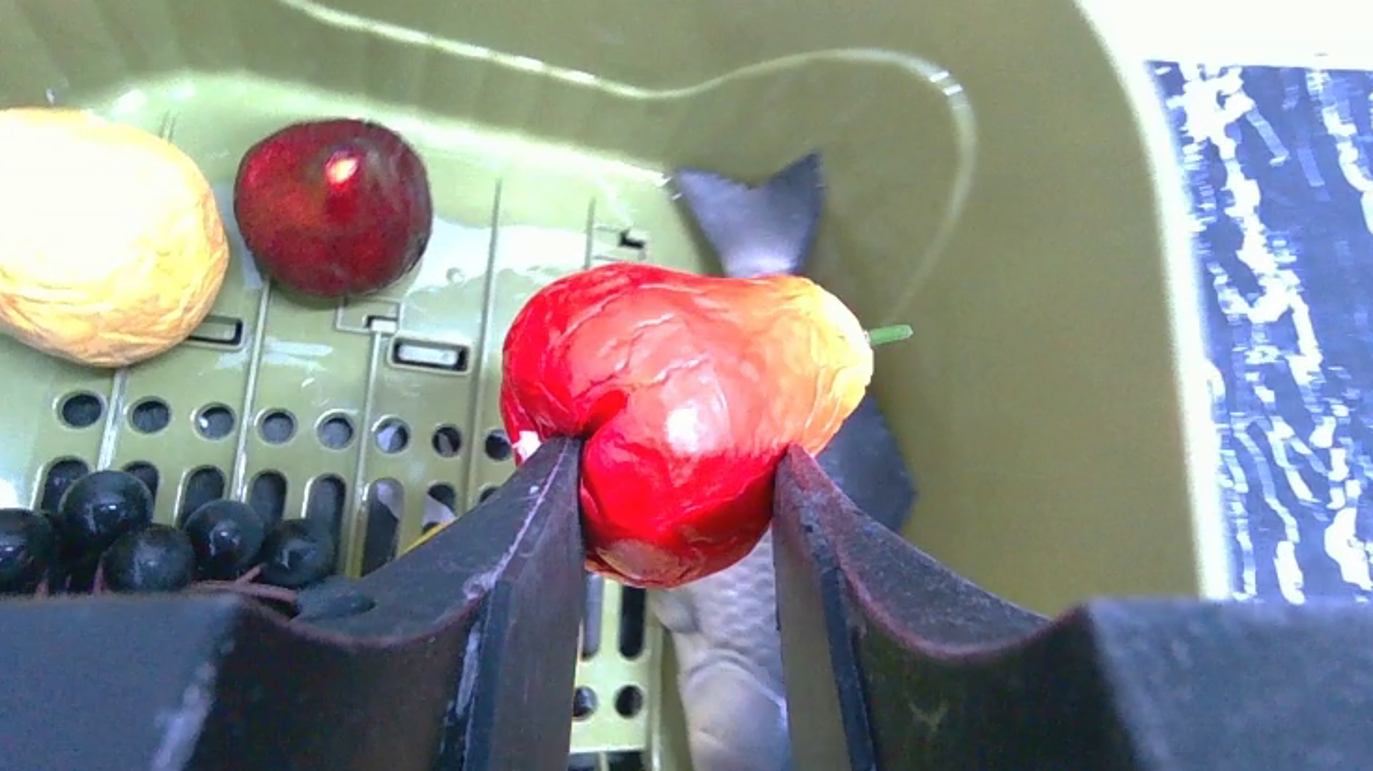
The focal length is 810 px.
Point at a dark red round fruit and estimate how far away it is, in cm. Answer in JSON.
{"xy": [331, 204], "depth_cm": 19.6}
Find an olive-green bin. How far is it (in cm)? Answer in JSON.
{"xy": [755, 17], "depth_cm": 21.2}
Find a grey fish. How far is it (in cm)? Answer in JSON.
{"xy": [736, 689], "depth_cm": 22.7}
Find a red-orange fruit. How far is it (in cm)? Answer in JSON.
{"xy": [680, 372], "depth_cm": 12.7}
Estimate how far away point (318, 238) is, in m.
0.201
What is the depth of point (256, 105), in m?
0.241
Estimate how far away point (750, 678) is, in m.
0.227
